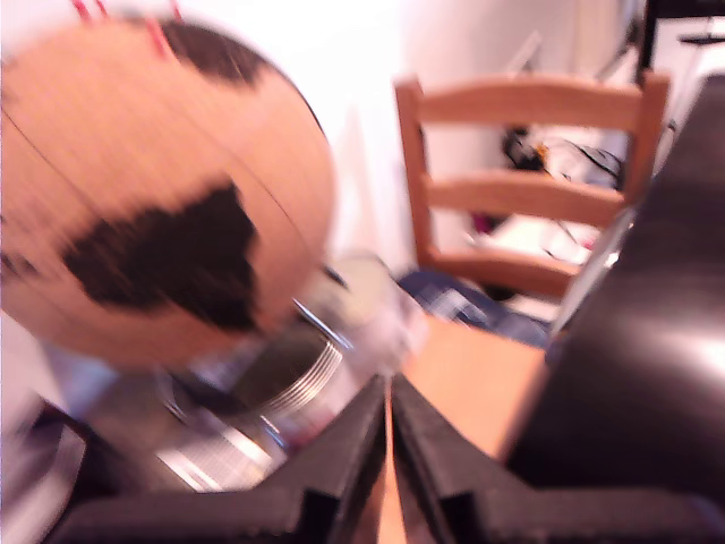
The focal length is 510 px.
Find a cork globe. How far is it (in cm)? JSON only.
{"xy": [167, 164], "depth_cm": 26.0}
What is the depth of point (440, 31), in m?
0.870
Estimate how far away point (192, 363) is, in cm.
33.8
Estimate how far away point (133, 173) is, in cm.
25.6
